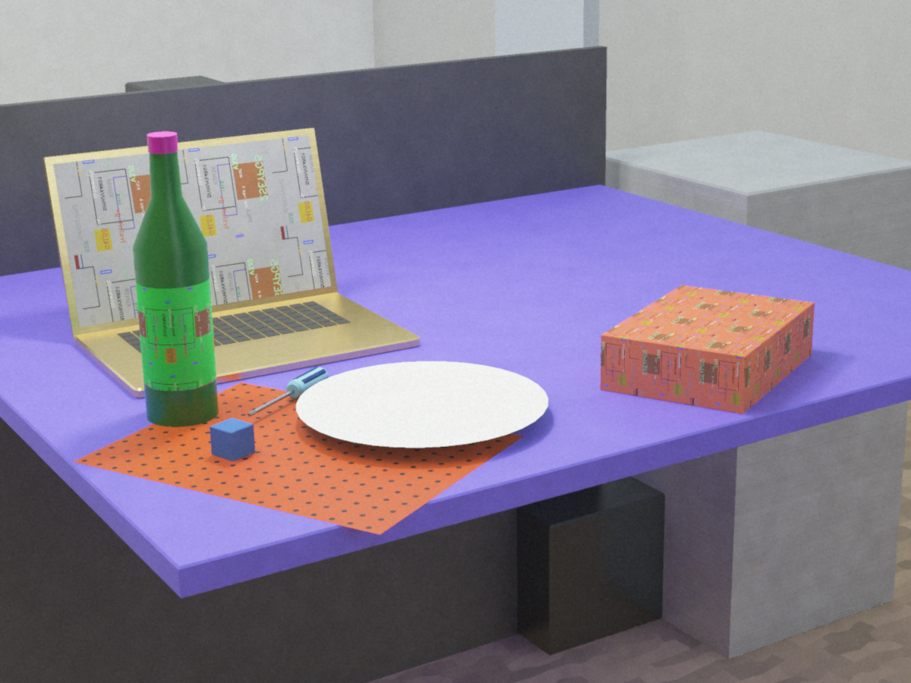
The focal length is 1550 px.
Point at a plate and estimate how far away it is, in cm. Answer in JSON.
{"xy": [422, 404], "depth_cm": 166.5}
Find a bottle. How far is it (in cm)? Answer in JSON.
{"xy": [174, 299], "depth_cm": 158.1}
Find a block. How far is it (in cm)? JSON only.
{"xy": [232, 439], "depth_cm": 152.2}
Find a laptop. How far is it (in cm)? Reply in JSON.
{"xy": [248, 256], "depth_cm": 200.3}
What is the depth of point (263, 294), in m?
2.013
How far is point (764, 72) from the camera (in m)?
4.247
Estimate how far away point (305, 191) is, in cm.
204.0
